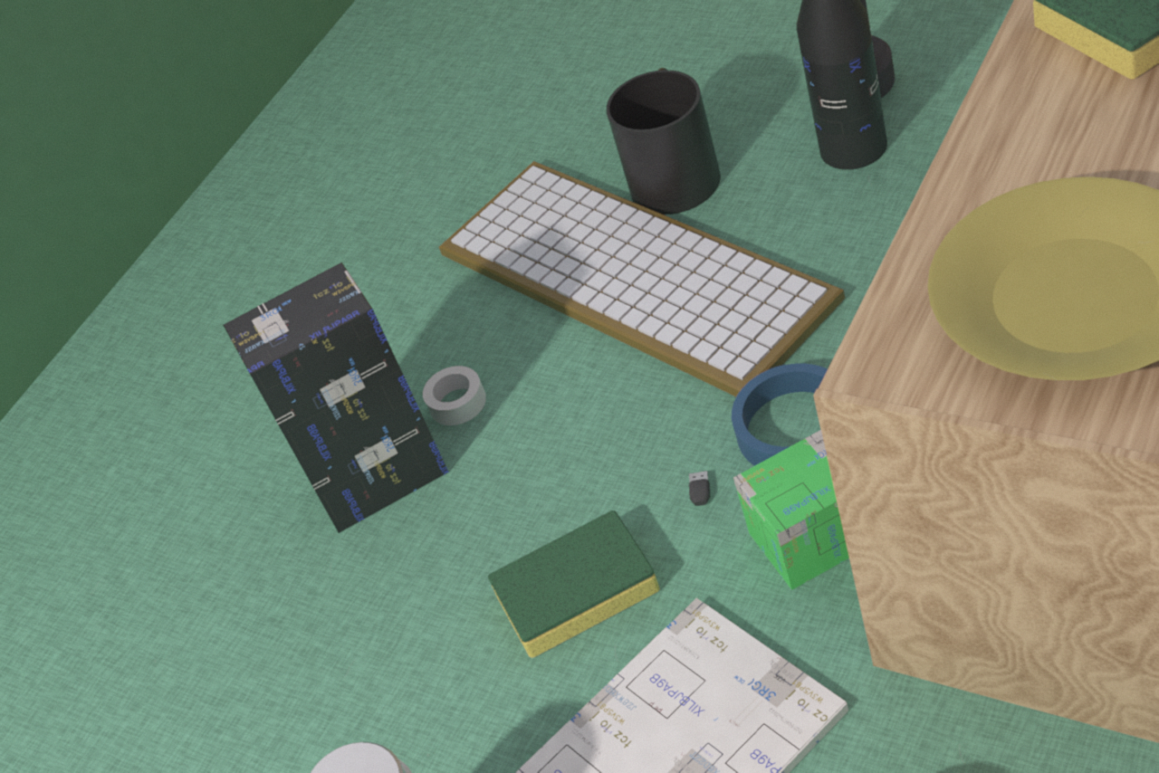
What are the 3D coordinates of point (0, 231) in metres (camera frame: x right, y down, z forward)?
(-0.511, -0.137, 1.547)

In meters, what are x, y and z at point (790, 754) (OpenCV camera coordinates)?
(0.139, 0.242, 1.151)

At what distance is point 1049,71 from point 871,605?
36.5 centimetres

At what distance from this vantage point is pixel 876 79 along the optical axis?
1.494 m

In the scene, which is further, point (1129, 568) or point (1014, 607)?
point (1014, 607)

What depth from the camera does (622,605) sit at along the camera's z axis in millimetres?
1270

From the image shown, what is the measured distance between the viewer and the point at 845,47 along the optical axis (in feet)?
4.737

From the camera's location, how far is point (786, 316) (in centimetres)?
141.2

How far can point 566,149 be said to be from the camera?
1655 mm

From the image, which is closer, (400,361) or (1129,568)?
(1129,568)

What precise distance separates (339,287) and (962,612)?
51.2 cm

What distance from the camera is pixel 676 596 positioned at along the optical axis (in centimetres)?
127.3

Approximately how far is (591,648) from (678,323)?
307mm

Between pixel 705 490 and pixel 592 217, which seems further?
pixel 592 217

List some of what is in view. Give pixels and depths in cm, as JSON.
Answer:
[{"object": "plug", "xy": [699, 488], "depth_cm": 132.4}, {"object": "keyboard", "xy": [643, 277], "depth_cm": 148.4}]

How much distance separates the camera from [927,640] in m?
1.137

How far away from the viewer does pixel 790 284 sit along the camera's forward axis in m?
1.435

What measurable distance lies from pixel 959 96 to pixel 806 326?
31.1 centimetres
